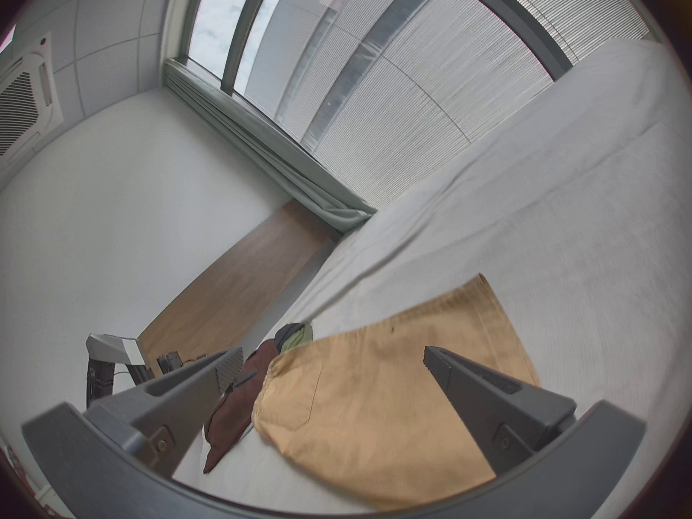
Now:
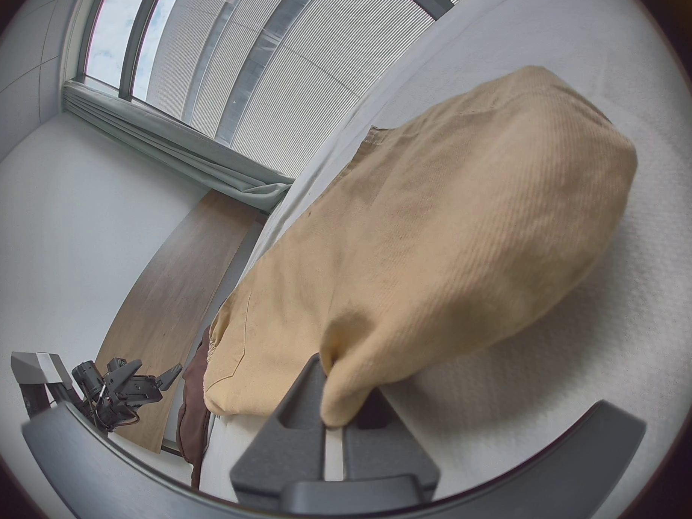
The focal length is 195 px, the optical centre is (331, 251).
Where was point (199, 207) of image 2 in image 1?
[280, 212]
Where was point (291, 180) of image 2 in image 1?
[373, 210]
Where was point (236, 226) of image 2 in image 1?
[310, 240]
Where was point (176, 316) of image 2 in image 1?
[235, 310]
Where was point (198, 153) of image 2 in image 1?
[289, 163]
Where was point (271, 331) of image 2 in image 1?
[336, 426]
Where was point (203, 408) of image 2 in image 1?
[245, 418]
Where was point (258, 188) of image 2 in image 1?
[338, 210]
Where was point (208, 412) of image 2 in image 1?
[250, 424]
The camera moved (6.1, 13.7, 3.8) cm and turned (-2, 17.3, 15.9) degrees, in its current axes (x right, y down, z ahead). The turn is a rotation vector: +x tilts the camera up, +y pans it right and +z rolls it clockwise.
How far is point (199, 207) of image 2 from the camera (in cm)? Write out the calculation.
Same point in image 1: (280, 212)
Lens distortion: too large to triangulate
Depth by eye ≈ 109.2 cm
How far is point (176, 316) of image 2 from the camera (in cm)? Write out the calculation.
Same point in image 1: (235, 310)
Lens distortion: too large to triangulate
Depth by eye ≈ 73.7 cm
